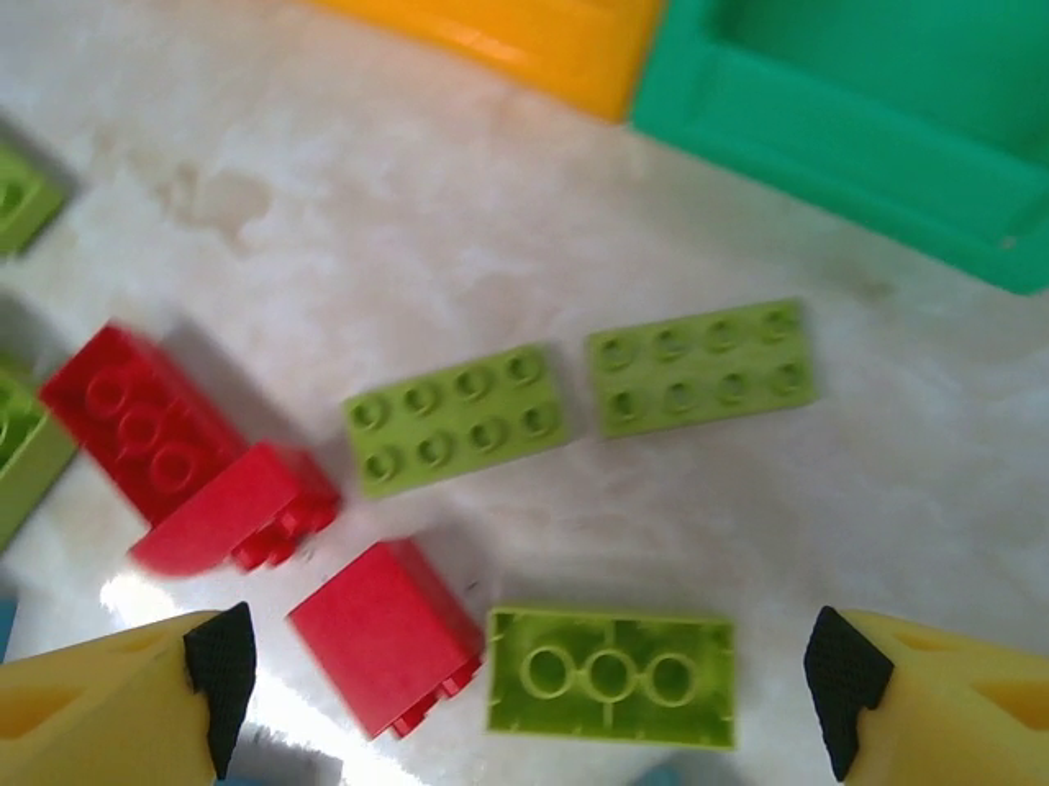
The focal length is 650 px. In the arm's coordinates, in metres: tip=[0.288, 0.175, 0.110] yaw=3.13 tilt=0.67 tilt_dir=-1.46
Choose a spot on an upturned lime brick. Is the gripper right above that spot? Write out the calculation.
Upturned lime brick: at (610, 675)
Going straight down, the gripper lands at: (559, 590)
Error right in the picture ~ 0.013 m
Error up in the picture ~ -0.021 m
Picture right, in the arm's axes = (cos(yaw), sin(yaw)) = (cos(3.13), sin(3.13)) = (-1.000, 0.012)
Picture up, in the arm's axes = (-sin(yaw), cos(yaw)) = (-0.012, -1.000)
Move = error right * picture right + error up * picture up = 0.013 * (-1.000, 0.012) + (-0.021) * (-0.012, -1.000) = (-0.013, 0.021) m
Goal = tip + move = (0.288, 0.175) + (-0.013, 0.021) = (0.275, 0.196) m
Distance to move = sqrt((-0.013)**2 + 0.021**2) = 0.025 m
Lined up (within 0.02 m)? 0.025 >= 0.02, so no
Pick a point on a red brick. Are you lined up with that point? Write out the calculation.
Red brick: at (389, 631)
Going straight down, the gripper lands at: (559, 590)
Error right in the picture ~ -0.043 m
Error up in the picture ~ -0.008 m
Picture right, in the arm's axes = (cos(yaw), sin(yaw)) = (cos(3.13), sin(3.13)) = (-1.000, 0.012)
Picture up, in the arm's axes = (-sin(yaw), cos(yaw)) = (-0.012, -1.000)
Move = error right * picture right + error up * picture up = -0.043 * (-1.000, 0.012) + (-0.008) * (-0.012, -1.000) = (0.043, 0.007) m
Goal = tip + move = (0.288, 0.175) + (0.043, 0.007) = (0.331, 0.182) m
Distance to move = sqrt(0.043**2 + 0.007**2) = 0.044 m
Lined up (within 0.02 m)? 0.044 >= 0.02, so no
